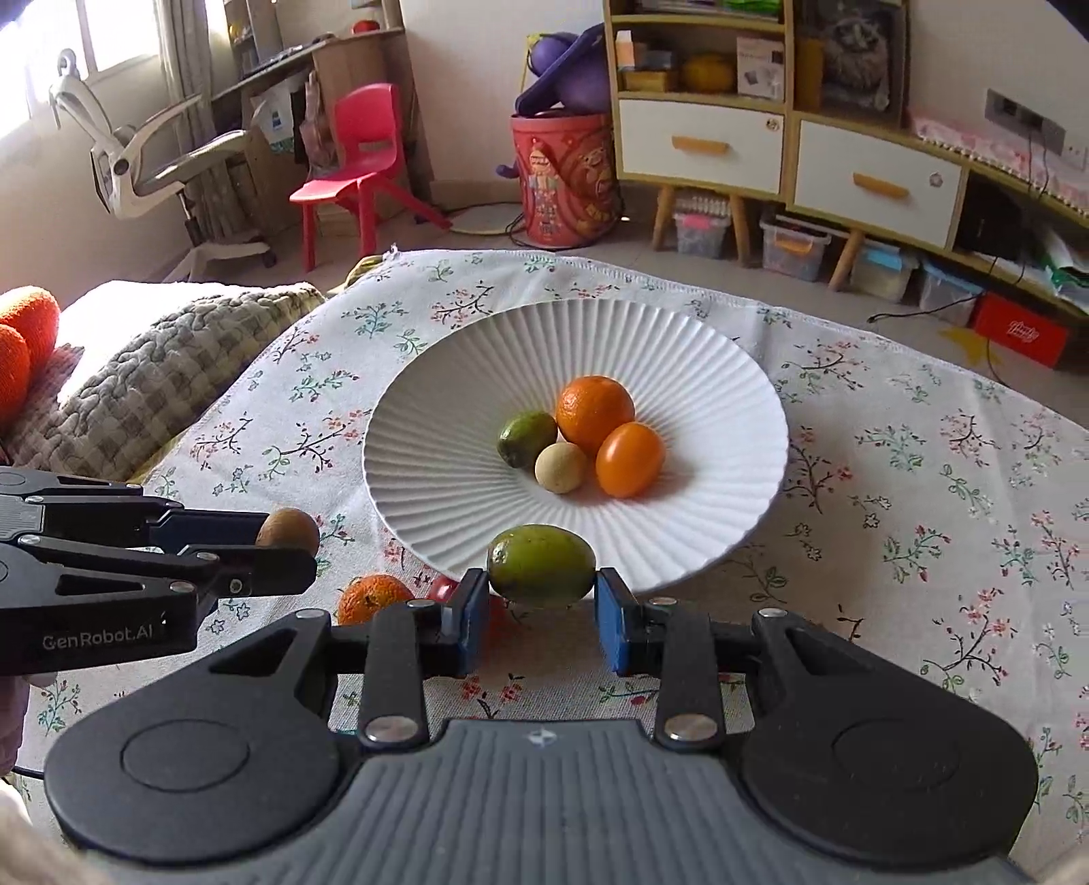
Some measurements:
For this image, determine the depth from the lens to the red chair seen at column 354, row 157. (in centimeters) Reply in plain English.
From where the picture was taken, the red chair seen at column 354, row 157 is about 125 cm away.
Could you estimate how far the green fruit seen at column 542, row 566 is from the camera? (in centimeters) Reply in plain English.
The camera is separated from the green fruit seen at column 542, row 566 by 14 cm.
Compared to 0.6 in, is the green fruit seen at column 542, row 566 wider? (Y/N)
Y
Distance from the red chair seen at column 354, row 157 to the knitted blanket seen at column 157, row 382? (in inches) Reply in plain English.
The distance from the knitted blanket seen at column 157, row 382 to the red chair seen at column 354, row 157 is 50 in.
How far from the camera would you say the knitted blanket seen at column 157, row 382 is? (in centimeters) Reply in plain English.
The knitted blanket seen at column 157, row 382 lies at roughly 34 cm from the camera.
